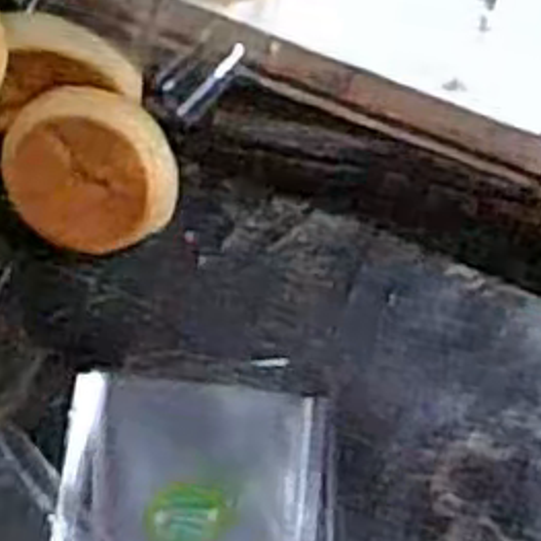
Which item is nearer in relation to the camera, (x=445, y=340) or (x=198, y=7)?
(x=198, y=7)

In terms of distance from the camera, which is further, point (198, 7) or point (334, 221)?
point (334, 221)

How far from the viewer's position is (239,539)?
68.2 centimetres

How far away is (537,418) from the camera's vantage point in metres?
0.72

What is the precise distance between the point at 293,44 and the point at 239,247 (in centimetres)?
13.1

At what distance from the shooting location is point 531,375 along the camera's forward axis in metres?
0.72

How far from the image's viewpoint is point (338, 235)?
729mm

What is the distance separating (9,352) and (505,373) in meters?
0.28

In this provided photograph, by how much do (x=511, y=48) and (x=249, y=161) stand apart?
0.16m

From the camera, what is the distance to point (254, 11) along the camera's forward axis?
2.131 feet

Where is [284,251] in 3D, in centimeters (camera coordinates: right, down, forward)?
(0.8, -1.1, 72.5)

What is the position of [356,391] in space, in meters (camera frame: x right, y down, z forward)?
(0.048, 0.069, 0.709)

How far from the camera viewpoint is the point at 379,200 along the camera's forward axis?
2.412 ft

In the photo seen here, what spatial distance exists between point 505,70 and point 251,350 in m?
0.21

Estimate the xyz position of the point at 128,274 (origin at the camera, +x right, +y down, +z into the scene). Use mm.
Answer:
(-82, 2, 711)

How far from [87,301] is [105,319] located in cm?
1.5

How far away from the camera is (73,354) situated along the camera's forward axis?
699 mm

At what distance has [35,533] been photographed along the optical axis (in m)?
0.65

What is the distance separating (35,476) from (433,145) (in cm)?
27.7

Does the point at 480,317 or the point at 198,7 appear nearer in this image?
the point at 198,7

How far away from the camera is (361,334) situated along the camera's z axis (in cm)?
71.8
